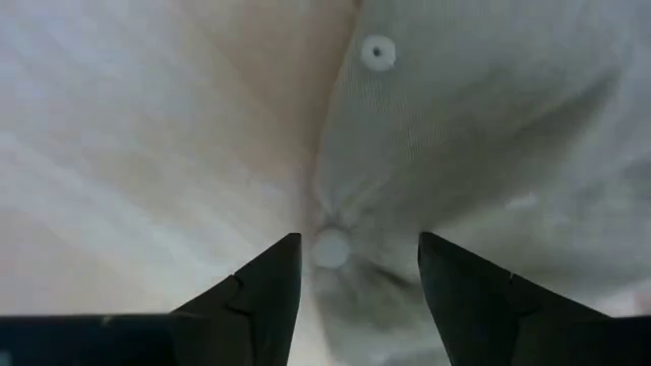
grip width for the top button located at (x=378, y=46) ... 1.4 centimetres.
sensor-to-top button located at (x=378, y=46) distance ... 12.4 centimetres.
